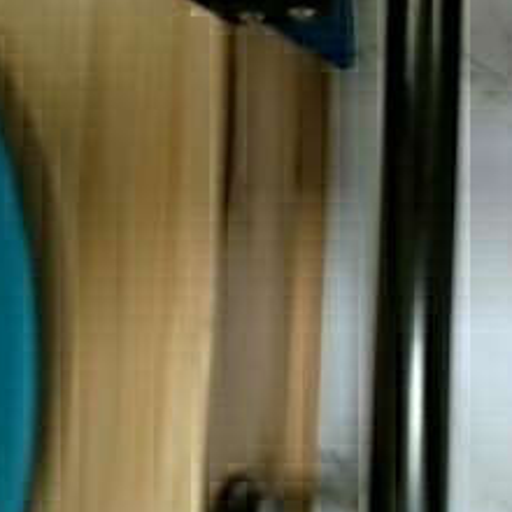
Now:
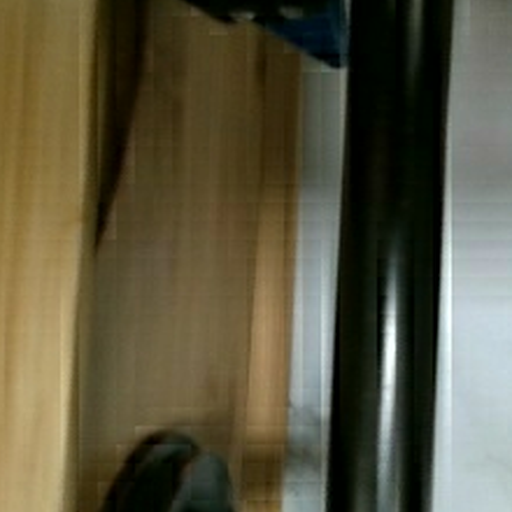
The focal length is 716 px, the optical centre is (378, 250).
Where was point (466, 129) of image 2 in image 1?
[465, 219]
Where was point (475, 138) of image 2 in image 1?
[472, 227]
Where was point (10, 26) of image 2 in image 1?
[160, 187]
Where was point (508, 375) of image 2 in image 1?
[500, 425]
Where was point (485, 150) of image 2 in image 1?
[480, 237]
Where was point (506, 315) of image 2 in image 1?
[498, 374]
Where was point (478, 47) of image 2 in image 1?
[474, 153]
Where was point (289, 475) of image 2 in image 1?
out of view
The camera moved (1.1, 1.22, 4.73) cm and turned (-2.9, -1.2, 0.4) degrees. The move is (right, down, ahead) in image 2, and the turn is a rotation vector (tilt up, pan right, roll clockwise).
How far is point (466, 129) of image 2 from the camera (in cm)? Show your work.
In image 1: (465, 219)
Lens distortion: small
Without the rotation = (465, 219) rotated by (2.9, 1.2, -0.4) degrees = (480, 182)
Shift in y = 182 − 129 = 53 px
Pixels from centre = 182 − 250 = -68 px
Depth = (focal length × move down − pixels from centre × move ahead) / shift = (716 × 1.22 − (-68) × 4.73) / 53 = (873.52 − (-321.64)) / 53 = 1195.16 / 53 = 22.6 cm
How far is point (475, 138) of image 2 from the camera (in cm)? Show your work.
In image 1: (472, 227)
Lens distortion: small
Without the rotation = (472, 227) rotated by (2.9, 1.2, -0.4) degrees = (487, 190)
Shift in y = 190 − 138 = 52 px
Pixels from centre = 190 − 250 = -60 px
Depth = (focal length × move down − pixels from centre × move ahead) / shift = (716 × 1.22 − (-60) × 4.73) / 52 = (873.52 − (-283.8)) / 52 = 1157.32 / 52 = 22.3 cm
